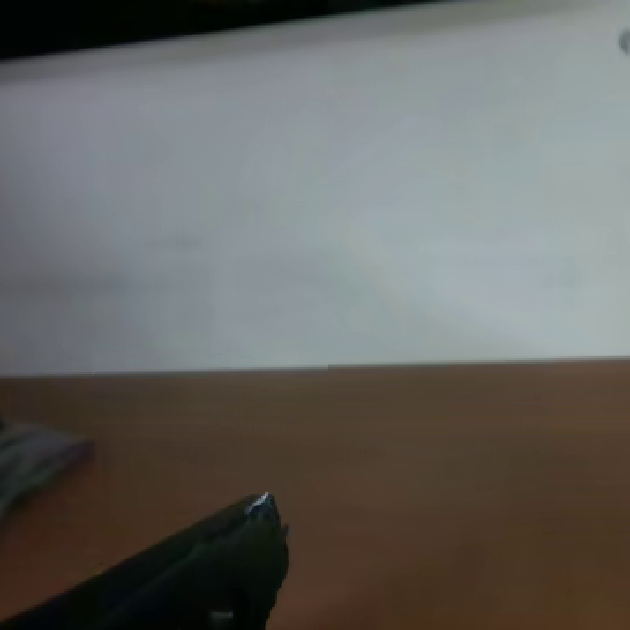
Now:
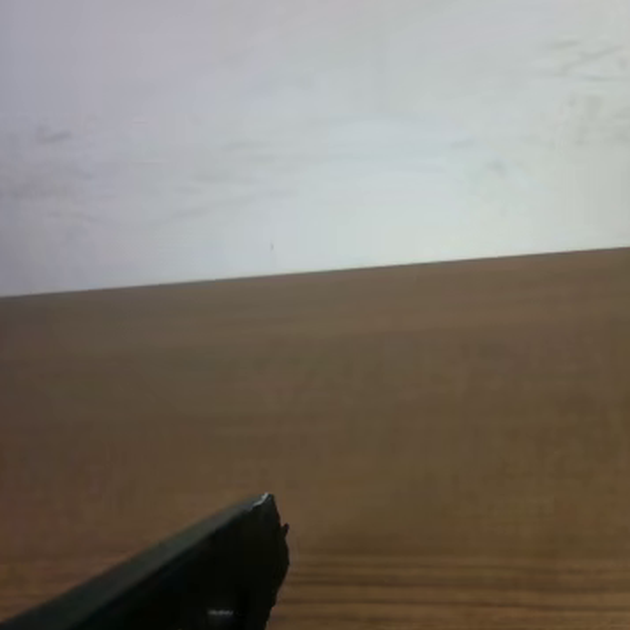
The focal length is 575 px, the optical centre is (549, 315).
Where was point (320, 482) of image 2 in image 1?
[410, 580]
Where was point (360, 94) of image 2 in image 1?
[453, 213]
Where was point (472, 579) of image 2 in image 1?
out of view
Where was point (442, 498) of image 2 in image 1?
[519, 606]
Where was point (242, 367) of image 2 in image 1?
[337, 457]
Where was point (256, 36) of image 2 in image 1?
[369, 163]
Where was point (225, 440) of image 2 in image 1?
[324, 530]
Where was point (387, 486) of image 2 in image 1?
[470, 589]
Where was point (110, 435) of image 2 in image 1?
hidden
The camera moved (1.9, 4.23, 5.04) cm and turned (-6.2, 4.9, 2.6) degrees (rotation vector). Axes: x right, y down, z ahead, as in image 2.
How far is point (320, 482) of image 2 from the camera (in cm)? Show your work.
Same point in image 1: (410, 580)
Lens distortion: small
With the camera's turn undone = (410, 580) rotated by (6.2, -4.9, -2.6) degrees = (375, 520)
Disparity in x = 375 − 320 = 55 px
Pixels from centre = 375 − 549 = -174 px
Depth = (focal length × move right − pixels from centre × move ahead) ÷ disparity = (575 × 1.9 − (-174) × 5.04) ÷ 55 = (1092.5 − (-876.96)) ÷ 55 = 1969.46 ÷ 55 = 35.8 cm
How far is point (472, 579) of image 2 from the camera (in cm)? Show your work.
Same point in image 1: out of view, so can't triangulate
Depth by eye ≈ 28.4 cm
